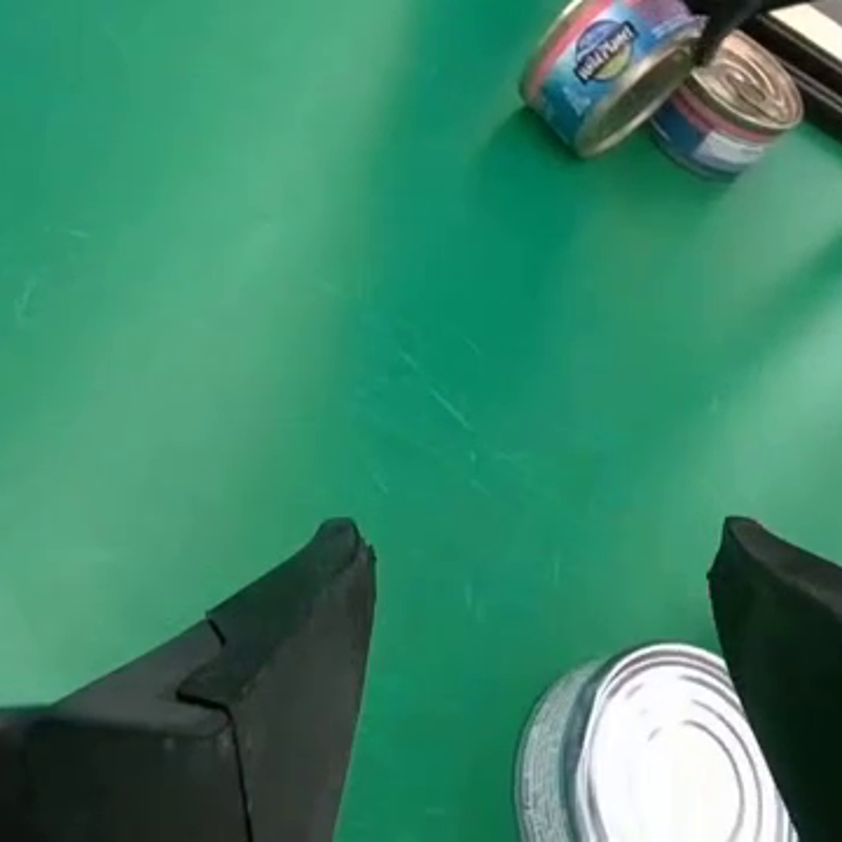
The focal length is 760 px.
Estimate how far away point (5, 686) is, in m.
0.194
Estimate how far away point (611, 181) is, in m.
0.400
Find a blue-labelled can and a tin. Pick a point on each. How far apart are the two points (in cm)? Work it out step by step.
Blue-labelled can: at (730, 108), depth ~ 39.9 cm
Tin: at (611, 59), depth ~ 35.0 cm
Difference across the image ~ 7.2 cm
Depth difference = 39.9 - 35.0 = 4.9 cm
Straight-line distance = sqrt(difference across the image**2 + depth difference**2) = sqrt(7.2**2 + 4.9**2) = 8.7 cm
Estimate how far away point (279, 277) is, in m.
0.286
